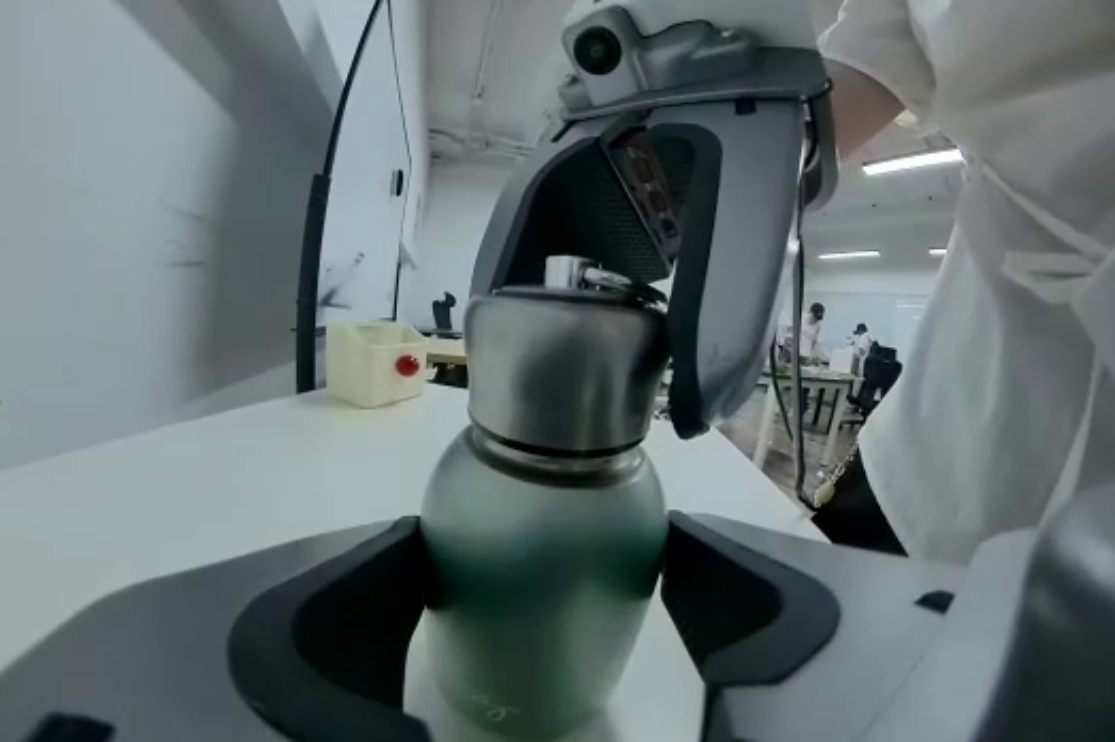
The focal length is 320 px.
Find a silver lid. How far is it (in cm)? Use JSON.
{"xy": [566, 367], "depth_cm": 7.6}
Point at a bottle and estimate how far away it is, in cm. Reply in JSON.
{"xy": [542, 510], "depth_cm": 7.8}
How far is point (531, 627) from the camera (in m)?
0.076
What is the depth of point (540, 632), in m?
0.076
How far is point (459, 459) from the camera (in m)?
0.091
